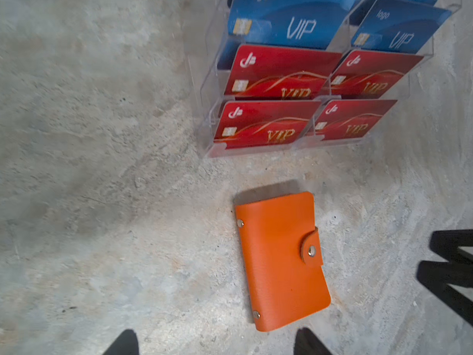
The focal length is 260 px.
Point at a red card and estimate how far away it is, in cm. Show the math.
Pixel: (271, 72)
Endpoints: (281, 98), (285, 47)
Apparent size = √((285 - 281)² + (98 - 47)²) = 51 px
Actual size ≈ 3.8 cm
Distance = focal length · actual size / apparent size = 260 · 3.8 / 51 = 19.4 cm
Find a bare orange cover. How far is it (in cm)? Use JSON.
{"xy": [279, 232], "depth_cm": 23.1}
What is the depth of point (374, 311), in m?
0.293
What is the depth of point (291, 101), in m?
0.196
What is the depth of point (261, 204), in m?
0.226
